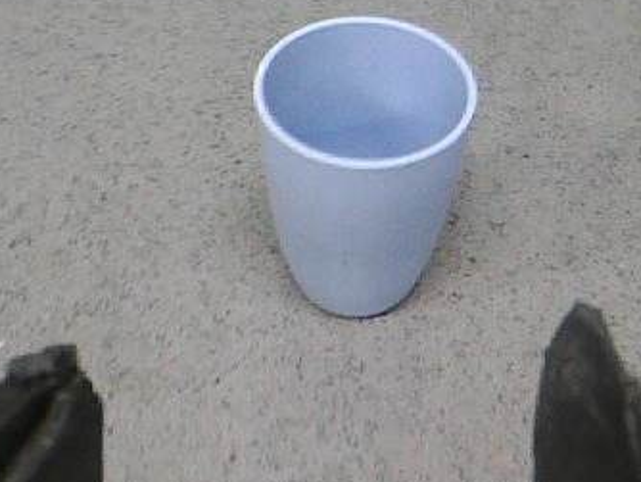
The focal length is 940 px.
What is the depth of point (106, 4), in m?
0.53
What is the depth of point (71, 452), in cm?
10.1
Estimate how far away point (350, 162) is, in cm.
30.3
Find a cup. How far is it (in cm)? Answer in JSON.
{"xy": [365, 96], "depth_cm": 37.5}
